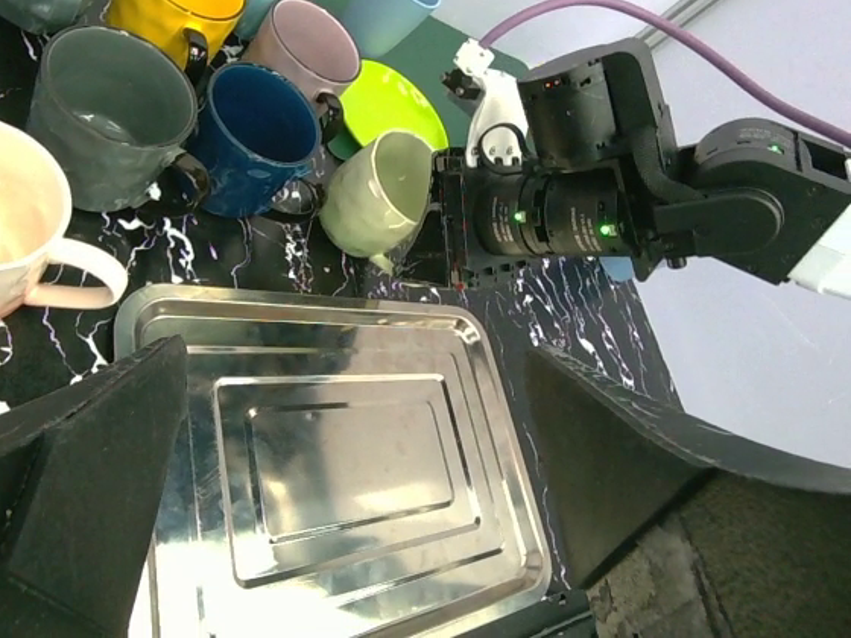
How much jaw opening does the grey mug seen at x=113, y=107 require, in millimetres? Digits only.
93
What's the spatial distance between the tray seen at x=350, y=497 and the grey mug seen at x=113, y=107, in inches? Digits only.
12.6
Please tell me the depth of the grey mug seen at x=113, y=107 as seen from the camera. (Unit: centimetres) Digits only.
40.8
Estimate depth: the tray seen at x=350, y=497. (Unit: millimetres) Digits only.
423
